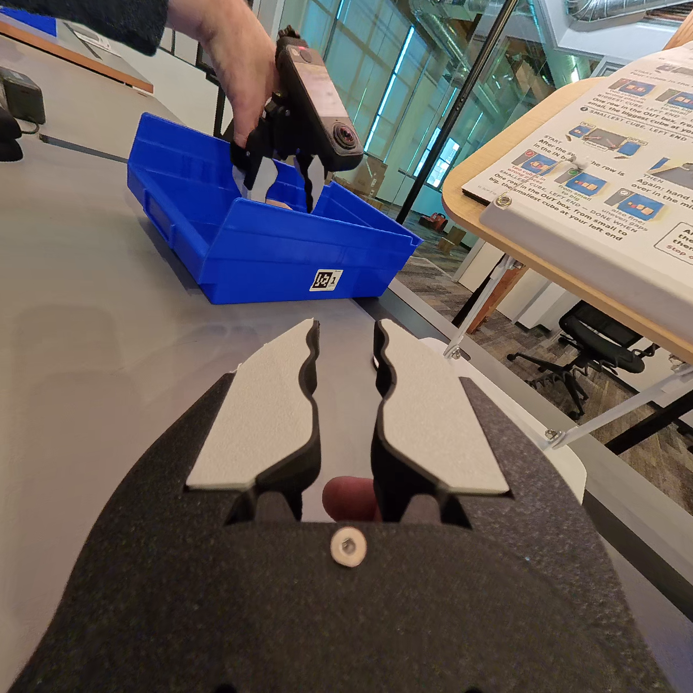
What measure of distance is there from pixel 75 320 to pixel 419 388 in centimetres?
23.5

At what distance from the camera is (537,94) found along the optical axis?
13.275ft

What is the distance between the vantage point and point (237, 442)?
0.232 feet

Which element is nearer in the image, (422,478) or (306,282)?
(422,478)

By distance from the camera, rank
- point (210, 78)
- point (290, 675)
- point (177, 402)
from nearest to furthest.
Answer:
point (290, 675) → point (177, 402) → point (210, 78)

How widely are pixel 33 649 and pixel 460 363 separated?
39.1cm

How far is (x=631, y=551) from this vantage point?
0.816 ft

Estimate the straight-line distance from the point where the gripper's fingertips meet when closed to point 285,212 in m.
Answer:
0.145

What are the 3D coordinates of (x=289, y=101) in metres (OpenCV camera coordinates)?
(-0.057, -0.242, 0.288)

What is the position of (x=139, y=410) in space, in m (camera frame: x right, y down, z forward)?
(-0.121, 0.037, 0.169)

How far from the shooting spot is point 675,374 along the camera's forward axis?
198mm

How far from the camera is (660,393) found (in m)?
0.209

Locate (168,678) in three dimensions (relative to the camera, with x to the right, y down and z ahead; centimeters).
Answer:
(-2.2, 4.2, 3.7)

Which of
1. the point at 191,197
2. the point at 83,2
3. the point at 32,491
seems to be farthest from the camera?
the point at 191,197

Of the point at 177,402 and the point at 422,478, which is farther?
the point at 177,402

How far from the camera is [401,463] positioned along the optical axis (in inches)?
2.65

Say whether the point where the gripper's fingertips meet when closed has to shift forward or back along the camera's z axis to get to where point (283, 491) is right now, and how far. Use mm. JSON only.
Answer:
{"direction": "back", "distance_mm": 74}

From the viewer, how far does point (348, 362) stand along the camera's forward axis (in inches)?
11.43

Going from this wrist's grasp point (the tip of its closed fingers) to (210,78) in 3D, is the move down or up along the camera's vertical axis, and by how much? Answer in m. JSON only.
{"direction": "up", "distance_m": 1.355}

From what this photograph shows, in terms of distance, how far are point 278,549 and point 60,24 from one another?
2787 millimetres

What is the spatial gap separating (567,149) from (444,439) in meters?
0.325

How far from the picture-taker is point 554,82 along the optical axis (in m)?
3.532

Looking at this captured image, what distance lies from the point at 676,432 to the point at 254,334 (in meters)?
4.450

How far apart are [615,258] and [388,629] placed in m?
0.242

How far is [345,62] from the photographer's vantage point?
187.96 inches

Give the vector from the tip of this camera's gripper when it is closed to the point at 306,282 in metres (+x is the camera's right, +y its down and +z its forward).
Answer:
(-0.046, -0.061, 0.181)

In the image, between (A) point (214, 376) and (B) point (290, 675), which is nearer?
(B) point (290, 675)
